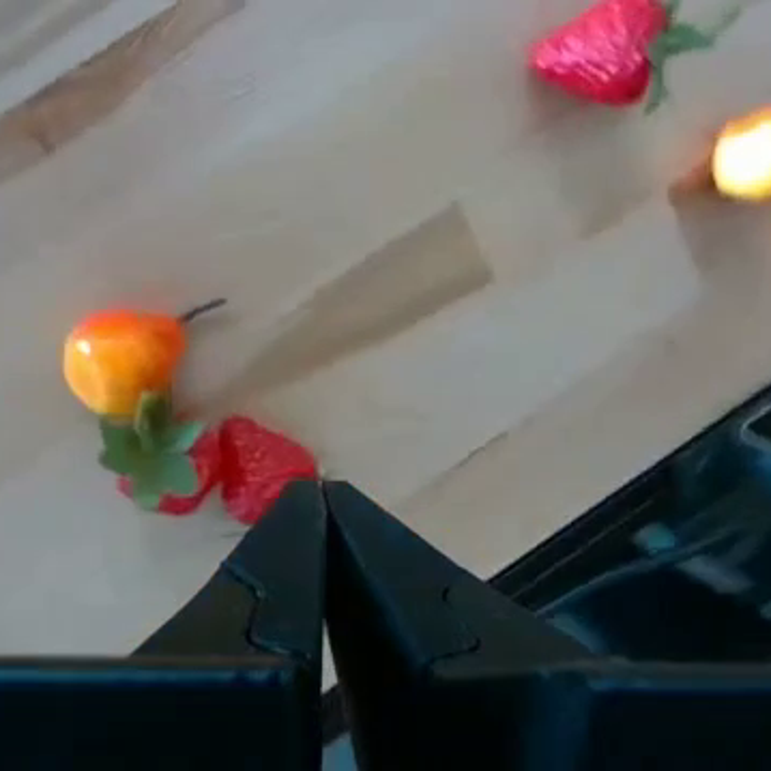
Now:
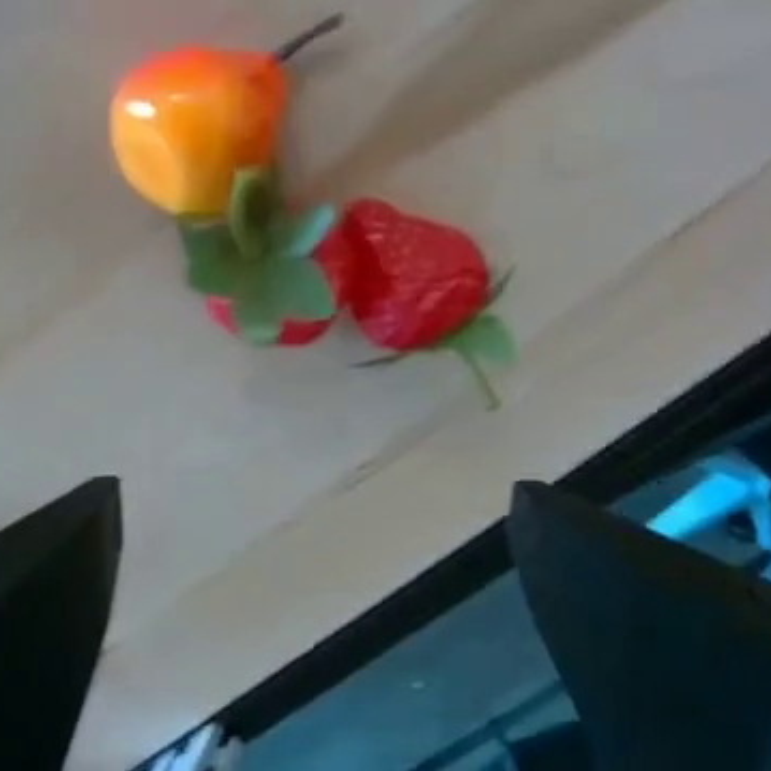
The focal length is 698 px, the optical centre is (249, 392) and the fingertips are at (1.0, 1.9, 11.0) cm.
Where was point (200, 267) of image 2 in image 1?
[111, 453]
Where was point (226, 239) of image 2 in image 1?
[132, 435]
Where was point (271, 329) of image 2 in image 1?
[154, 500]
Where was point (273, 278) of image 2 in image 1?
[160, 466]
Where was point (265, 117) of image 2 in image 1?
[165, 359]
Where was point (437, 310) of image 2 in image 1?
[274, 498]
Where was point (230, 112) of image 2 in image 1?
[142, 354]
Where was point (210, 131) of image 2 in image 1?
[128, 365]
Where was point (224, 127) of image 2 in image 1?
[137, 363]
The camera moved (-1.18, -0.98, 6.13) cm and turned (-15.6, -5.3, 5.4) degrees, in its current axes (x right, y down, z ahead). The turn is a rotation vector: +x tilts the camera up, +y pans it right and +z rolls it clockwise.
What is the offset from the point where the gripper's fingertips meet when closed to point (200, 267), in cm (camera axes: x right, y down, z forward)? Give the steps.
In image 1: (111, 453)
Lens distortion: small
With the camera's turn undone = (111, 453) rotated by (15.6, 5.3, -5.4) degrees = (174, 272)
Shift in x = 174 - 200 = -26 px
Pixels from centre = 174 - 249 = -75 px
Depth = (focal length · move right - pixels from centre · move ahead) / shift = (698 · (-1.18) - (-75) · 6.13) / (-26) = (-823.64 - (-459.75)) / (-26) = -363.89 / (-26) = 14.0 cm
Right of the camera = (x - centre x) · depth / focal length = (200 - 249) · 14.0 / 698 = -1.0 cm
Down from the camera = (y - centre y) · depth / focal length = (267 - 392) · 14.0 / 698 = -2.5 cm
Offset = (right, down, depth) - fingertips = (-1.0, -2.5, 14.0) - (1.0, 1.9, 11.0) = (-2.0, -4.4, 3.0) cm
Is that point where the fingertips would close? no
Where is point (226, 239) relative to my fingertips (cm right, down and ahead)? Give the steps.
In image 1: (132, 435)
Lens distortion: small
With the camera's turn undone = (132, 435) rotated by (15.6, 5.3, -5.4) degrees = (192, 251)
Shift in x = 192 - 226 = -34 px
Pixels from centre = 192 - 249 = -57 px
Depth = (focal length · move right - pixels from centre · move ahead) / shift = (698 · (-1.18) - (-57) · 6.13) / (-34) = (-823.64 - (-349.41)) / (-34) = -474.23 / (-34) = 13.9 cm
Right of the camera = (x - centre x) · depth / focal length = (226 - 249) · 13.9 / 698 = -0.5 cm
Down from the camera = (y - centre y) · depth / focal length = (239 - 392) · 13.9 / 698 = -3.0 cm
Offset = (right, down, depth) - fingertips = (-0.5, -3.0, 13.9) - (1.0, 1.9, 11.0) = (-1.5, -4.9, 2.9) cm
Is that point where the fingertips would close? no
